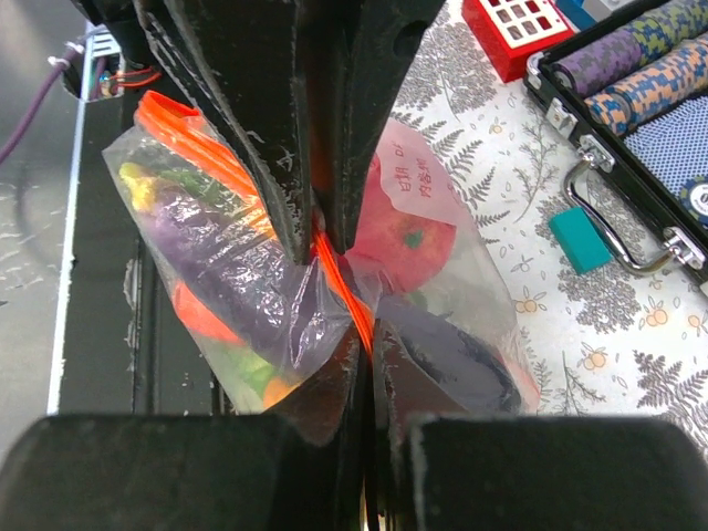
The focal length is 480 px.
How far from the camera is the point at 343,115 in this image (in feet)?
0.356

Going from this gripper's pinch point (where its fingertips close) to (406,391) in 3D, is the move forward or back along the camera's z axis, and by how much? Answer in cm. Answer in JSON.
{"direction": "back", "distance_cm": 6.1}

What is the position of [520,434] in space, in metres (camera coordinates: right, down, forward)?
(0.011, 0.012, 0.032)

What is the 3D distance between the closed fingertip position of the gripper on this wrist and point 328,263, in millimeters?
25

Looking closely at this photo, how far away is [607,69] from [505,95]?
0.087 meters

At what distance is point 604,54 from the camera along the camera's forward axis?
1.253 ft

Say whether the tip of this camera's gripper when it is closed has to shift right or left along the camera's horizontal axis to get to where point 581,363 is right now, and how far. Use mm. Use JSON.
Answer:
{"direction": "right", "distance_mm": 161}

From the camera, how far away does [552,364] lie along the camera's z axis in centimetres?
34.4

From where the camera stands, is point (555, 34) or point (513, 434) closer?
point (513, 434)

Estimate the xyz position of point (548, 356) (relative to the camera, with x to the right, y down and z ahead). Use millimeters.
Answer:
(144, 68, 346)

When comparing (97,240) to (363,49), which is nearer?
(363,49)

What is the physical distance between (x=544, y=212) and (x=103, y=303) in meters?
0.369

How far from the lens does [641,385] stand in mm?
332

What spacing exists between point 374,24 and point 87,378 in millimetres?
378

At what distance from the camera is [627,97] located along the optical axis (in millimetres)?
367

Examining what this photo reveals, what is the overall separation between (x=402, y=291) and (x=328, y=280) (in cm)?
2.7

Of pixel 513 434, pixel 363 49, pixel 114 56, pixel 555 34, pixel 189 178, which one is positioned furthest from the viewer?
pixel 114 56

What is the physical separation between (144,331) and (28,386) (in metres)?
0.097

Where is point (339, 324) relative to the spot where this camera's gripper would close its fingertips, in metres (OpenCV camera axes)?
(-0.010, -0.001, 0.002)

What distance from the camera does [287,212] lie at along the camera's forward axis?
0.130 meters

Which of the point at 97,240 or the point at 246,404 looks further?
the point at 97,240

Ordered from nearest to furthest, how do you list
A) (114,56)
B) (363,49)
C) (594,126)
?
(363,49)
(594,126)
(114,56)

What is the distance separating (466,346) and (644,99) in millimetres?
324

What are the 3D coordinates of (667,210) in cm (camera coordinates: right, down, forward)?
(22.9, -4.0, 33.7)

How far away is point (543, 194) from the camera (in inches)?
15.52

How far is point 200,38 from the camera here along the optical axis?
7.7cm

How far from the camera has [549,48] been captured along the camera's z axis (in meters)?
0.403
